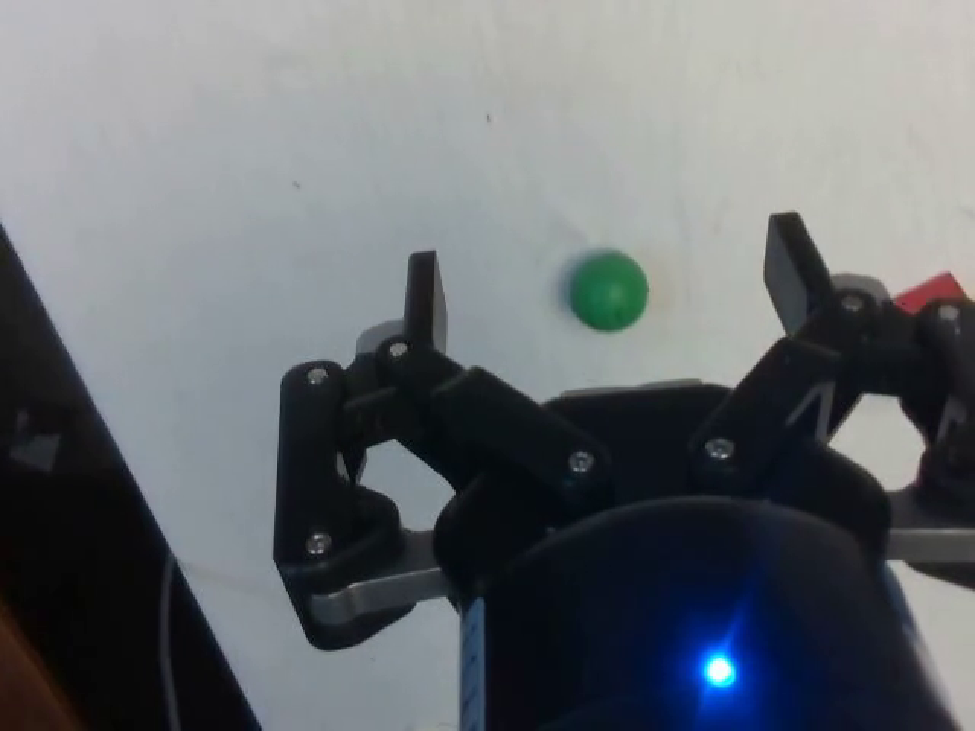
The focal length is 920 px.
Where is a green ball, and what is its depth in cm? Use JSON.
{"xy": [610, 291], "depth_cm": 49.2}
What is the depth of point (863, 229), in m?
0.500
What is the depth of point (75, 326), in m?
0.579
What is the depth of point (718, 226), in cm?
50.5
